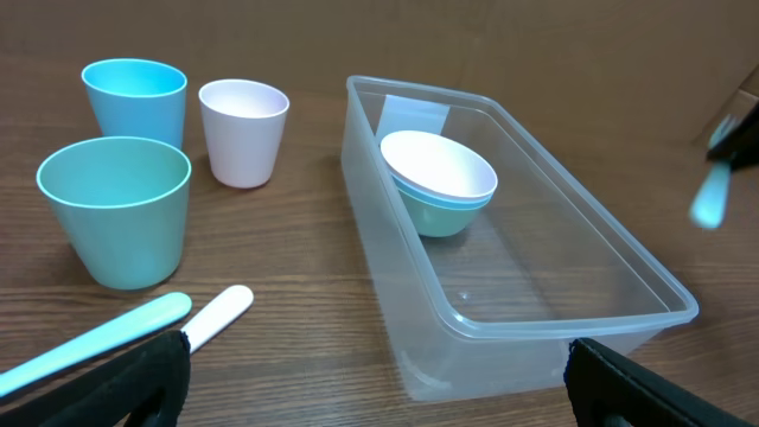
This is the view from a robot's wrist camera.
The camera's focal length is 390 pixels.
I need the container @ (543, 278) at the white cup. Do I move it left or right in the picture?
Left

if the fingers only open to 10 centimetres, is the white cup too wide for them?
Nope

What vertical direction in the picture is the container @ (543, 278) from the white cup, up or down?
Down

